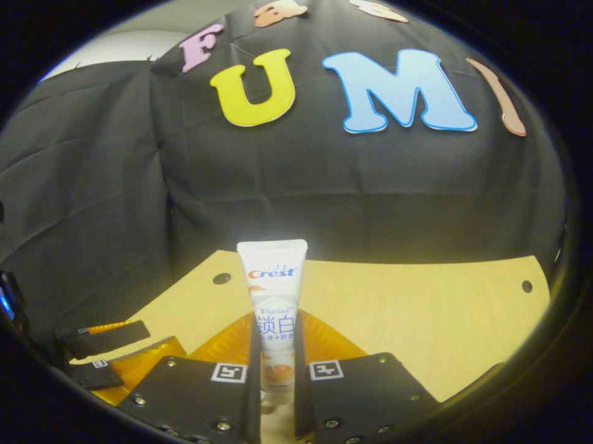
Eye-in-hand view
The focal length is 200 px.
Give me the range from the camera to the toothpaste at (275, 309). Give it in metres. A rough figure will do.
0.11 m
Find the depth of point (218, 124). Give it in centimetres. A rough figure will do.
58 cm
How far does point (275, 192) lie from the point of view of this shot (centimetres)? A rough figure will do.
62 cm
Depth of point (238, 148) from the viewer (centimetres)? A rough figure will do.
60 cm
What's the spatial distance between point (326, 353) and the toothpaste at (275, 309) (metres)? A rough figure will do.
0.05 m
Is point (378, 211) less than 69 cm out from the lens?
yes
